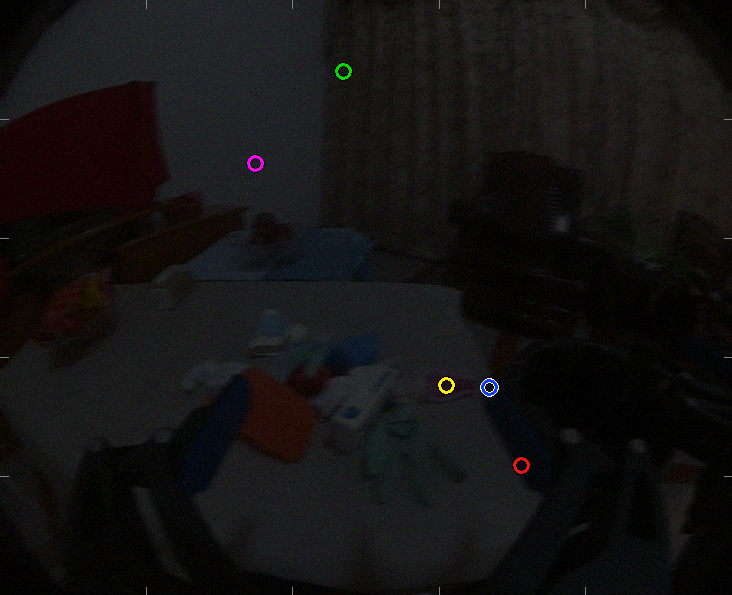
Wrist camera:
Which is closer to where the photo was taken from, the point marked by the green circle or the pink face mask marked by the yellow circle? the pink face mask marked by the yellow circle
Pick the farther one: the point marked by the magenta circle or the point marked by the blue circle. the point marked by the magenta circle
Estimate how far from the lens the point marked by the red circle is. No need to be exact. 0.07 m
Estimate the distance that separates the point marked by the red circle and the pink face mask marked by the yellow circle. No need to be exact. 0.30 m
